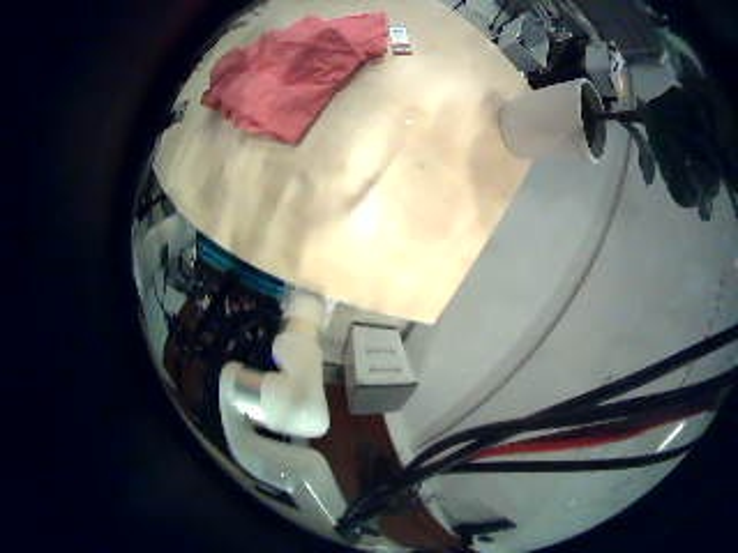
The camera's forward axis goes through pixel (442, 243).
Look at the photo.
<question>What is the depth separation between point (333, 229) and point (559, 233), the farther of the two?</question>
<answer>0.432 m</answer>
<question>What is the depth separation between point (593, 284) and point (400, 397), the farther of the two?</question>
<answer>0.342 m</answer>
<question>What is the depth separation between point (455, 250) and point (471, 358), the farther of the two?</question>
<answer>0.380 m</answer>
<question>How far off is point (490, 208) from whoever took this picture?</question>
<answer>0.442 m</answer>
